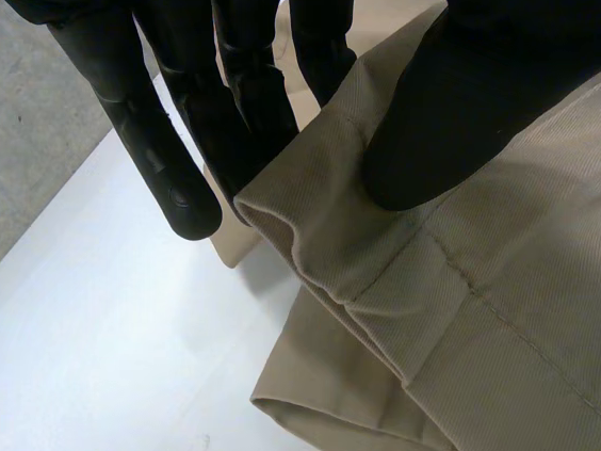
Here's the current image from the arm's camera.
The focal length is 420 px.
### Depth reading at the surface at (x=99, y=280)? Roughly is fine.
~386 millimetres.

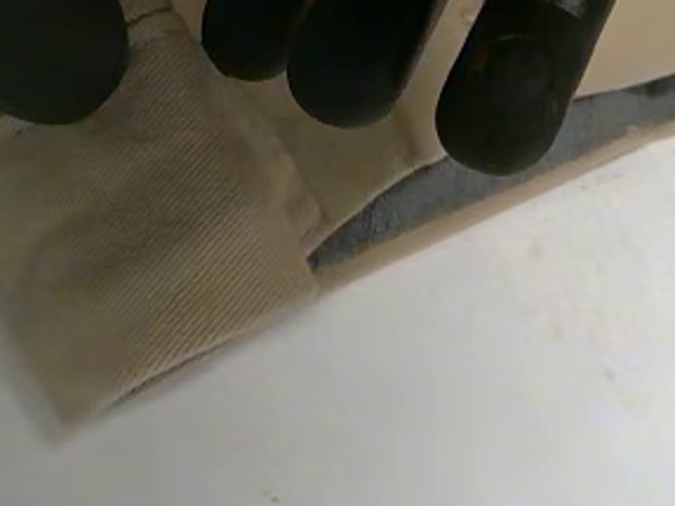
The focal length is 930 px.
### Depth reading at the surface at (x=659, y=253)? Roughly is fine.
~227 millimetres.

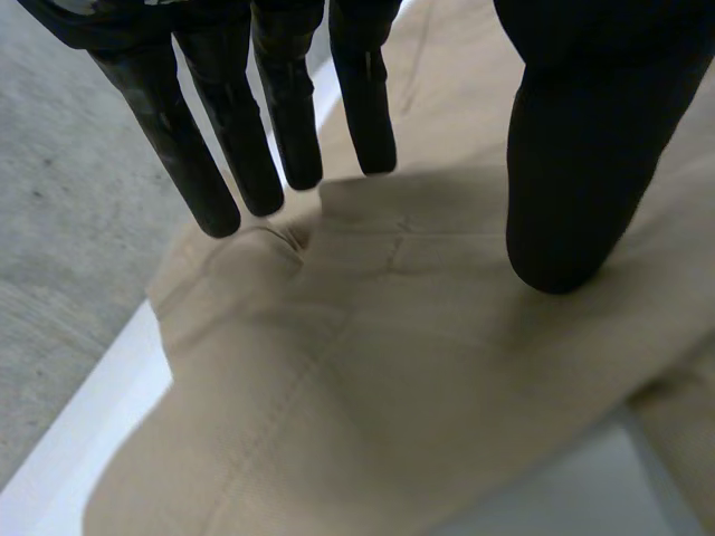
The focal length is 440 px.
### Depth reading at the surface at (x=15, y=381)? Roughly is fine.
~412 millimetres.

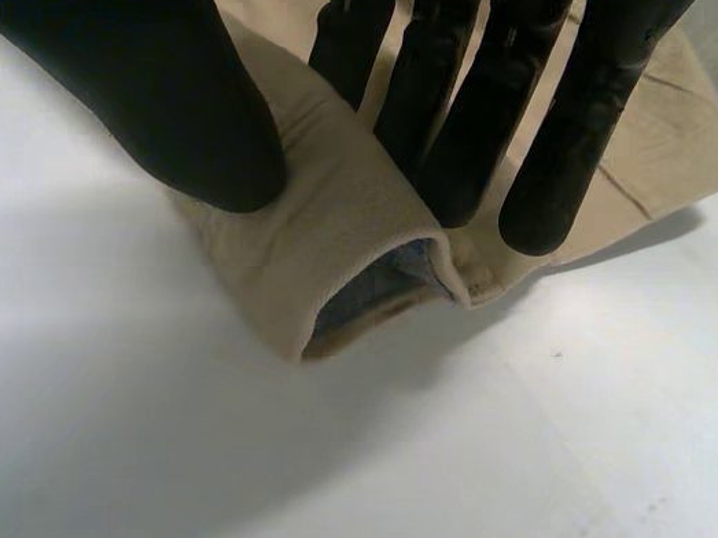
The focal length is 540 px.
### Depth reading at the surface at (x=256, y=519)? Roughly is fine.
~102 millimetres.

